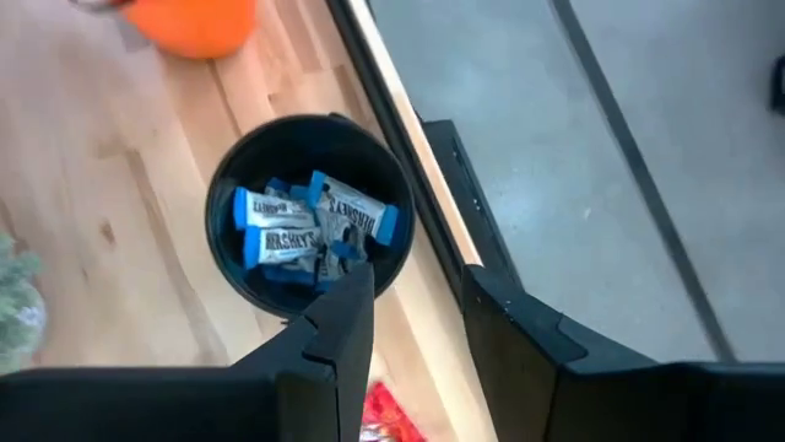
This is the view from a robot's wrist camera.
Is the red candy packet on the left or right of the gripper as seen in the photo? left
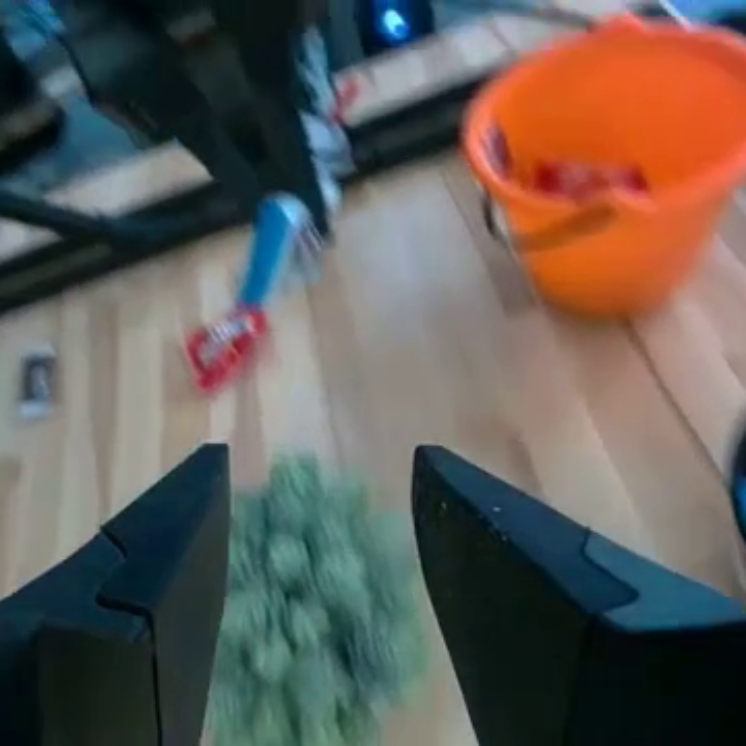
Is the orange bucket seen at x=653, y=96 on the left or right of the gripper as seen in the photo? right
